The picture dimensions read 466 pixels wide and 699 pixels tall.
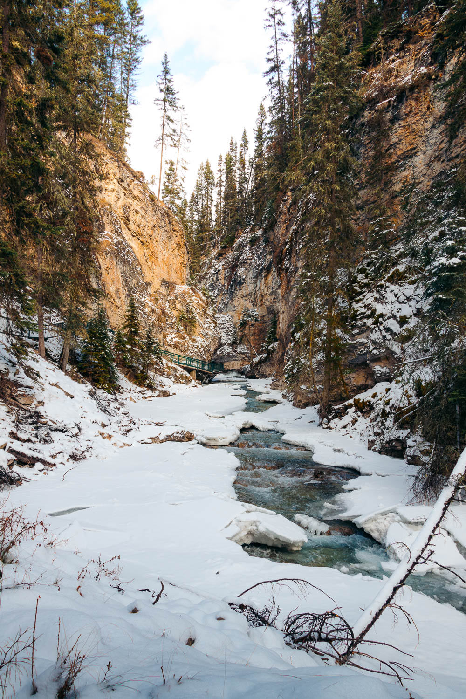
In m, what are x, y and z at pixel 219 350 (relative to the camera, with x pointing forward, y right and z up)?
(44.28, -2.03, -0.18)

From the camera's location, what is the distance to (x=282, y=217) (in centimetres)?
3111

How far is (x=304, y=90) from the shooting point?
30734mm

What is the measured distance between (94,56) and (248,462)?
1933 cm

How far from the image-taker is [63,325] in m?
12.9

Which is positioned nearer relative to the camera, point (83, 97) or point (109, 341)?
point (83, 97)

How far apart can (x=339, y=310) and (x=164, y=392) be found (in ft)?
46.0

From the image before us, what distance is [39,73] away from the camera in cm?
829

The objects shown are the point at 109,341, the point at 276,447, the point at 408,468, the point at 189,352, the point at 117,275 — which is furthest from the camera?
the point at 189,352

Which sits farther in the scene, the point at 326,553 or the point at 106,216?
the point at 106,216

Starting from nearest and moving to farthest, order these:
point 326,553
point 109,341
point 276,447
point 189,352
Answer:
point 326,553
point 276,447
point 109,341
point 189,352

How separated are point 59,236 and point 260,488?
1190cm

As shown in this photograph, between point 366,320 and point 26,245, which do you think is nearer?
point 26,245

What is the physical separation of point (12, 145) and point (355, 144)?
65.2 ft

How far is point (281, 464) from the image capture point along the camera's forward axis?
33.3 feet

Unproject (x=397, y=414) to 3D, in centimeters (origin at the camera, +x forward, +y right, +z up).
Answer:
(920, 522, -208)

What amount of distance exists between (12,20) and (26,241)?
568 centimetres

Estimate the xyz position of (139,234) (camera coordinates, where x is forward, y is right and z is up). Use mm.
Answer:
(30406, -9793, 12040)

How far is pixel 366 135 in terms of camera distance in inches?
727

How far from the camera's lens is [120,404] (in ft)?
47.7

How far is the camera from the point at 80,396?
1117 centimetres

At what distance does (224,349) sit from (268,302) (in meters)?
9.85

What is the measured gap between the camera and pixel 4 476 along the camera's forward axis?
616cm
